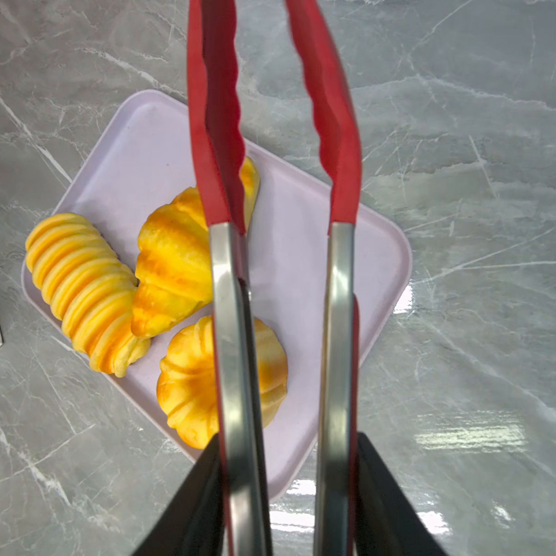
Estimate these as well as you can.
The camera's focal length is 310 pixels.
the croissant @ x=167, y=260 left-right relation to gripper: left
